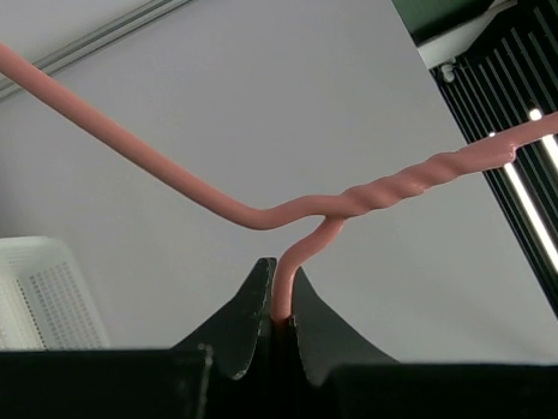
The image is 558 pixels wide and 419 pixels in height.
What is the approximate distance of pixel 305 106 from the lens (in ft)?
3.101

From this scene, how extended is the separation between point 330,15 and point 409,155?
32.7cm

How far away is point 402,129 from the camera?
36.36 inches

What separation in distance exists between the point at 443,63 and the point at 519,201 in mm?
1128

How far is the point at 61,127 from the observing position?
1000mm

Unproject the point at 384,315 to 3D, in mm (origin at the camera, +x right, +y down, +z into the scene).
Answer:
(203, 203, 903)

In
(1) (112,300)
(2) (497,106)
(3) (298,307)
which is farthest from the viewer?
(2) (497,106)

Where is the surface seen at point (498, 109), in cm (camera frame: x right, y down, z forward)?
(147.0, -66.6, 312.6)

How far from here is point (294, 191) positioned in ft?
3.092

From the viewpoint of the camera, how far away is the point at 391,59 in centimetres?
93.0

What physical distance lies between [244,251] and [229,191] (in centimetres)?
12.5

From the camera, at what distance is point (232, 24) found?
0.967 m

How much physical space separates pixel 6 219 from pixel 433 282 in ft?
2.921

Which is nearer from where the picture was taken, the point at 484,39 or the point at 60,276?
the point at 60,276

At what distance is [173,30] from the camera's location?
0.979 m

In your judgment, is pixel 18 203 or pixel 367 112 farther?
pixel 18 203

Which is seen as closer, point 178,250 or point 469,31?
point 178,250

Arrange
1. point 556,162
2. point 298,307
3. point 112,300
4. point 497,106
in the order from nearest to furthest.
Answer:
point 298,307
point 112,300
point 556,162
point 497,106

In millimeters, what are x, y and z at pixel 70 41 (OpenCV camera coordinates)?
(-440, -353, 973)

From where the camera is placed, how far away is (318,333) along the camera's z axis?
86mm

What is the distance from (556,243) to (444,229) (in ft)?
9.091

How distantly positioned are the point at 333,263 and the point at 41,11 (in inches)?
28.36

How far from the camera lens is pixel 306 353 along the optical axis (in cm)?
7.5
